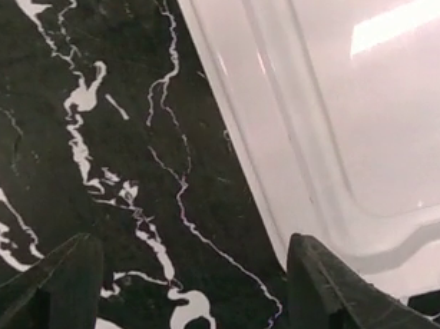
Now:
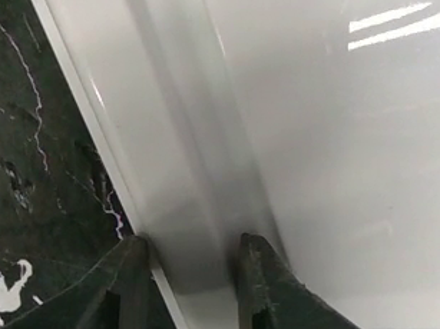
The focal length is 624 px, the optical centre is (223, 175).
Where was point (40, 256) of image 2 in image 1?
[112, 57]
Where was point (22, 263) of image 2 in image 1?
[98, 65]
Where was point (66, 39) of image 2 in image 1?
out of view
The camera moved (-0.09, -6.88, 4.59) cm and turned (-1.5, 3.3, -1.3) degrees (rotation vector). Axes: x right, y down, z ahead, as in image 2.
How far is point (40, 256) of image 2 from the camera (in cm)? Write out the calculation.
In image 1: (112, 57)
Lens distortion: small
Corrected for the turn = (112, 57) rotated by (1.5, -3.3, 1.3) degrees = (77, 36)
Shift in y = 36 - 256 = -220 px
Pixels from centre = 36 - 175 = -139 px
Depth = (focal length × move down - pixels from centre × move ahead) / shift = (624 × (-6.88) - (-139) × 4.59) / (-220) = (-4293.12 - (-638.01)) / (-220) = -3655.11 / (-220) = 16.6 cm
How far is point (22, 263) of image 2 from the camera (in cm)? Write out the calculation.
In image 1: (98, 65)
Lens distortion: small
Corrected for the turn = (98, 65) rotated by (1.5, -3.3, 1.3) degrees = (62, 43)
Shift in y = 43 - 263 = -220 px
Pixels from centre = 43 - 175 = -132 px
Depth = (focal length × move down - pixels from centre × move ahead) / shift = (624 × (-6.88) - (-132) × 4.59) / (-220) = (-4293.12 - (-605.88)) / (-220) = -3687.24 / (-220) = 16.8 cm
